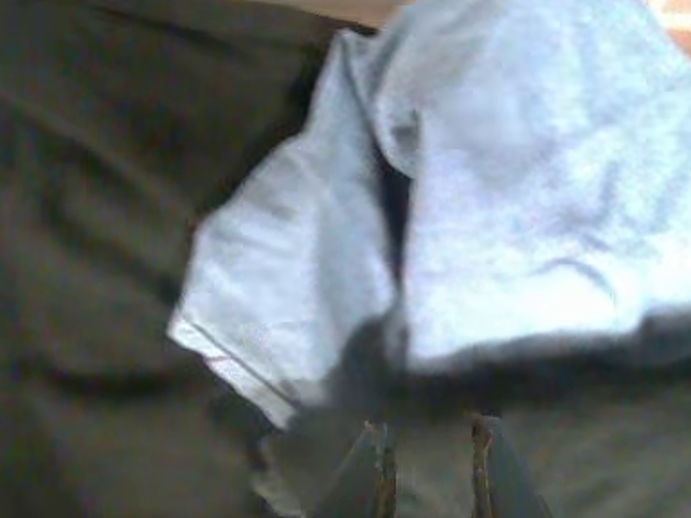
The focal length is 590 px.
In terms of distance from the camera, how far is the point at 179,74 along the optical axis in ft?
0.633

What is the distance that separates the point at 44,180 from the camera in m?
0.210

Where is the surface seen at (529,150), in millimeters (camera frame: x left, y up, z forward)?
(-52, 30, 158)

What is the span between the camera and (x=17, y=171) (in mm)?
210

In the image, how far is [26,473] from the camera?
0.225 m

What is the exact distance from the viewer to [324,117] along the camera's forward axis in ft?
0.588

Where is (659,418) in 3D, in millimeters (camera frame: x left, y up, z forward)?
(-86, -44, 152)

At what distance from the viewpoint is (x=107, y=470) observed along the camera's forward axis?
0.218 m

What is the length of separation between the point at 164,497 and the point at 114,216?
0.330 ft

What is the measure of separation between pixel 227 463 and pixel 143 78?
0.133 meters

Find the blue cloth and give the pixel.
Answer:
[562,189]

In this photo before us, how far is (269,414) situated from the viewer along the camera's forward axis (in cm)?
19.6

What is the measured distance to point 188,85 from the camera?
0.635ft

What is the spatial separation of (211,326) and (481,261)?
8.9 cm

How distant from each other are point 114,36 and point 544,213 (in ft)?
0.477

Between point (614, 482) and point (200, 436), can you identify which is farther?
point (200, 436)

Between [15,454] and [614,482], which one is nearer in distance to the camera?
[614,482]

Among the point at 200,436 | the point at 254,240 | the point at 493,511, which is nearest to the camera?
the point at 493,511
